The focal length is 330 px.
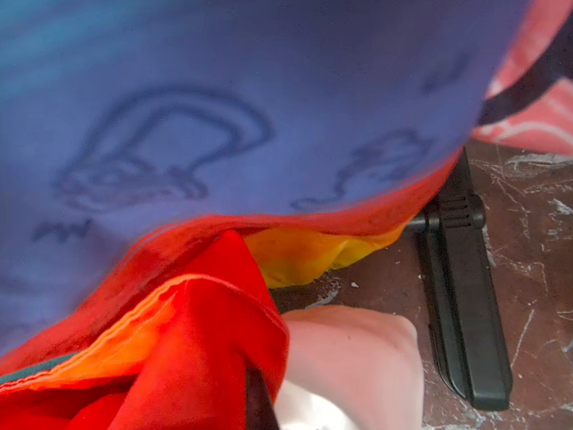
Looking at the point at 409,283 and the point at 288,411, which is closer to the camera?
the point at 288,411

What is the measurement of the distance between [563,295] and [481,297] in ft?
0.24

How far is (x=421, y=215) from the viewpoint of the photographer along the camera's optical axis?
9.88 inches

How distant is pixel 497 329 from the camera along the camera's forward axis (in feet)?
0.77

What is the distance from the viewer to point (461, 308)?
23.7 centimetres

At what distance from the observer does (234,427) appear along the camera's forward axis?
0.239 ft

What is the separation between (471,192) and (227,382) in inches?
8.80

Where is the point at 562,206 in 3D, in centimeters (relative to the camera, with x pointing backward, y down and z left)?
(-27.0, -0.7, -19.6)

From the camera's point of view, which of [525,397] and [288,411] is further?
[525,397]

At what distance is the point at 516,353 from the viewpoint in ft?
0.86

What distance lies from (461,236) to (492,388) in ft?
0.29

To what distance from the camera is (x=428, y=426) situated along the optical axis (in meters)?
0.27

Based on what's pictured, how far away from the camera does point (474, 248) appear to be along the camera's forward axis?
0.787 feet

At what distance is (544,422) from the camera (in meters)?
0.26

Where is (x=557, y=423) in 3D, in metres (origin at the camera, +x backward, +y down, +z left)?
(-0.256, 0.129, -0.177)

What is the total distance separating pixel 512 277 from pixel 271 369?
242 mm

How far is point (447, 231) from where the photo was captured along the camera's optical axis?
244mm

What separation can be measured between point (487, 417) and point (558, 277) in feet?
0.34

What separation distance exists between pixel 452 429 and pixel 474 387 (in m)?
0.06

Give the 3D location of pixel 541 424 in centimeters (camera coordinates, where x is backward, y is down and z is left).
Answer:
(-25.7, 13.1, -16.8)
